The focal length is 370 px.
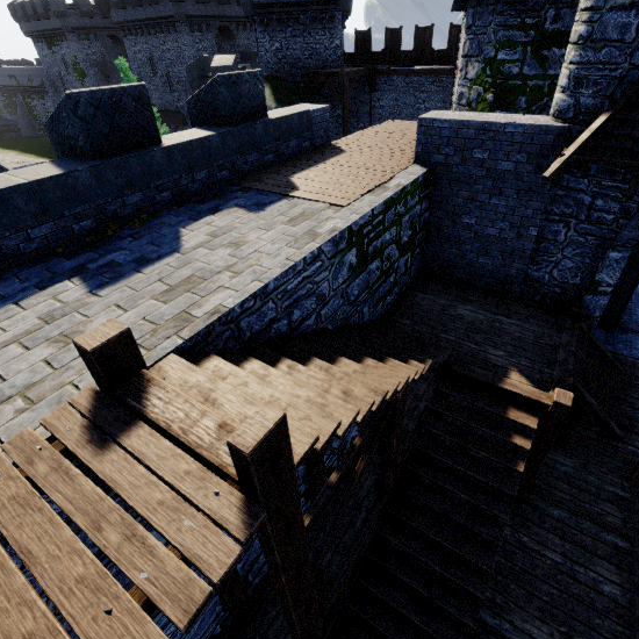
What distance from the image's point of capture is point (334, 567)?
7.57 m

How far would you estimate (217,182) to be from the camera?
7865 mm

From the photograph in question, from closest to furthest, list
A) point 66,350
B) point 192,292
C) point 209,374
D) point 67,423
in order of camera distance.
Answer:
point 67,423, point 209,374, point 66,350, point 192,292

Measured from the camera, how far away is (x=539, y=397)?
6489mm

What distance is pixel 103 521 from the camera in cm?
237

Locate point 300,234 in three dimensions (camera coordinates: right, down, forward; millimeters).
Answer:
(-295, -1373, 5855)

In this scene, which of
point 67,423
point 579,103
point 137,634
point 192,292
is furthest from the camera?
point 579,103

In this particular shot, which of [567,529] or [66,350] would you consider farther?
[567,529]

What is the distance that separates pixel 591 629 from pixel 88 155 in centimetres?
1164

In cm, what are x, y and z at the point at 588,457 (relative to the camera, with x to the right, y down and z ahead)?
(651, 330, 897)

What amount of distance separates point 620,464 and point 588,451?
0.66 meters

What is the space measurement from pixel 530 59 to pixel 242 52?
123ft

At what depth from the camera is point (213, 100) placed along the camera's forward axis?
7.75 meters

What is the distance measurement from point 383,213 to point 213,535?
6.04 m

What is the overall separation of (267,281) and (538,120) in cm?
664

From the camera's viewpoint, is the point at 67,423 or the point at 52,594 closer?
the point at 52,594

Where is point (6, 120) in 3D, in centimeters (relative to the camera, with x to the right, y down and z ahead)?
(-5452, -3496, 6485)

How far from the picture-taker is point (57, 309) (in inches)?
180

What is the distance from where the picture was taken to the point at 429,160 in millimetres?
8434

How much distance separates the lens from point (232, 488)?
2472 mm

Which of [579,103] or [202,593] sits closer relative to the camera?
[202,593]

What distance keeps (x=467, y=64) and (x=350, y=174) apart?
819cm

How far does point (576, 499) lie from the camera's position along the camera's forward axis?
27.0 feet
